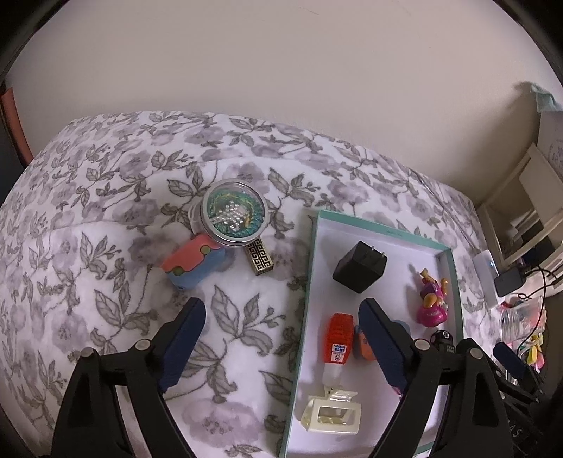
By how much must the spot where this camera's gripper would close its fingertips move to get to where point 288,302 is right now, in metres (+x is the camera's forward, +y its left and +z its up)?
(0.095, -0.009, -0.029)

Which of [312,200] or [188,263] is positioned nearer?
[188,263]

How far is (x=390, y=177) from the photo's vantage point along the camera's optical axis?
0.372 m

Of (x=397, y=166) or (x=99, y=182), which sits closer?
(x=99, y=182)

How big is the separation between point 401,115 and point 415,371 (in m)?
0.461

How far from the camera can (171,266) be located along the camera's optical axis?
0.204 m

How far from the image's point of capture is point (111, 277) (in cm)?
20.0

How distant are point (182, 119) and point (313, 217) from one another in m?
0.352

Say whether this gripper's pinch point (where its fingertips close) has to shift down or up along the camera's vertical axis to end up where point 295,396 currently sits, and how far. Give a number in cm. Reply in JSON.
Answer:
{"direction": "down", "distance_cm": 9.9}

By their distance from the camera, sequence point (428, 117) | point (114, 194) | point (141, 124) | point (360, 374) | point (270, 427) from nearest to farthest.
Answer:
point (270, 427), point (360, 374), point (114, 194), point (428, 117), point (141, 124)

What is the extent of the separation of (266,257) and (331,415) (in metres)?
0.176

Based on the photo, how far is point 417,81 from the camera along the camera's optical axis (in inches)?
10.52

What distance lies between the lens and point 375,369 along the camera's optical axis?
0.194m

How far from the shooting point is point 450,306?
23.6 cm

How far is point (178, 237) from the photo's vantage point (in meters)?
0.239

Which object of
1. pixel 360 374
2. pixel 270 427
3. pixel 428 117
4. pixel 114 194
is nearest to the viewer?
pixel 270 427

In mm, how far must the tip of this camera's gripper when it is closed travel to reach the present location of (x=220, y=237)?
92

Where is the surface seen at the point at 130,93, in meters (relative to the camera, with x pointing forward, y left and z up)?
(0.354, 0.386, 0.382)

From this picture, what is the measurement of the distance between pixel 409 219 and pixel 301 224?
0.654ft

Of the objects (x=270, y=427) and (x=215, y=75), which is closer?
(x=270, y=427)

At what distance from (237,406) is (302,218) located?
0.774 ft

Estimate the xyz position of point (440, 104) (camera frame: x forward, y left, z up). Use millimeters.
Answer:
(286, -330, 286)

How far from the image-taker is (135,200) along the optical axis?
0.846 ft

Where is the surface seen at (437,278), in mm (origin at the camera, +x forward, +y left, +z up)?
(269, -243, -56)

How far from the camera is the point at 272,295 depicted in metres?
0.227

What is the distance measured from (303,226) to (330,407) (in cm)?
21.3

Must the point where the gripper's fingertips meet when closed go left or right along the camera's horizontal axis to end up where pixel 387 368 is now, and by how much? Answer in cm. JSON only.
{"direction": "right", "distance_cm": 4.6}
